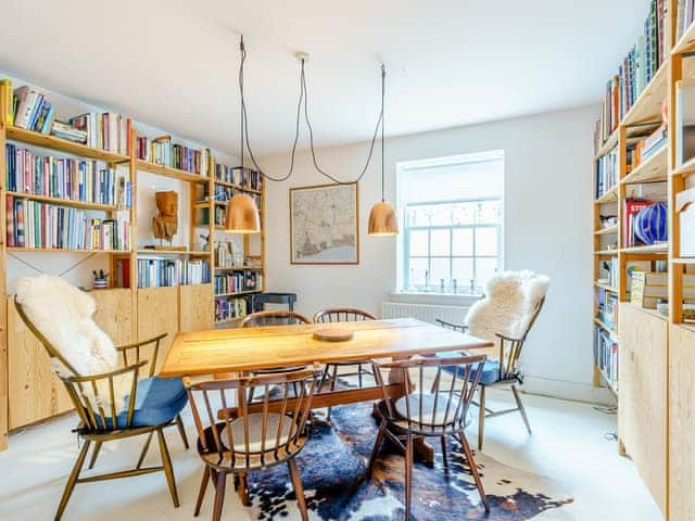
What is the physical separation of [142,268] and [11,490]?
1.77 meters

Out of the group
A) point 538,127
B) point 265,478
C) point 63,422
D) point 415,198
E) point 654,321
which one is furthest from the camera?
point 415,198

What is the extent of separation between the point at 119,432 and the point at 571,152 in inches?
151

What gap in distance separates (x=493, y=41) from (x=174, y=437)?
10.7 feet

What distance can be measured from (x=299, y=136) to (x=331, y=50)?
1697mm

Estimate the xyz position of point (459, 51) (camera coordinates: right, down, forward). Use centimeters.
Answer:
(70, -131, 233)

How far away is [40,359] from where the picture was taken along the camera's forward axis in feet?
8.49

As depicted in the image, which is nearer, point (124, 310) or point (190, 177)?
point (124, 310)

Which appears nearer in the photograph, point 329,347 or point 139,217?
point 329,347

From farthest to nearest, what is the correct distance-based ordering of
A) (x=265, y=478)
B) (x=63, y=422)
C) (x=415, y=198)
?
(x=415, y=198), (x=63, y=422), (x=265, y=478)

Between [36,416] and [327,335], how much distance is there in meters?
2.16

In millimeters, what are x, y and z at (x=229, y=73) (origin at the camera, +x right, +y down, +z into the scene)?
(-819, -1302, 2586)

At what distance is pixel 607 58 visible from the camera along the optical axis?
2402 mm

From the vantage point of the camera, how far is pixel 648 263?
7.29 ft

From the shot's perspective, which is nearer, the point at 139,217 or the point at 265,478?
the point at 265,478

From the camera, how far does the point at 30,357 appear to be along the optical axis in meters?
2.53

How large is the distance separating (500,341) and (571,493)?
97 centimetres

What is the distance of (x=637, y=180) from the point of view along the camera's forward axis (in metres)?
2.17

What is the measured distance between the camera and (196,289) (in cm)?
381

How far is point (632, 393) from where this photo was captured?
198 centimetres

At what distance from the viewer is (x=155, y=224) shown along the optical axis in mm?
3586

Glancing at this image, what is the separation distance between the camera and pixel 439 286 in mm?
3918

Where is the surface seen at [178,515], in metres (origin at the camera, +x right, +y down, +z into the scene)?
(-0.80, 1.21, 1.76)
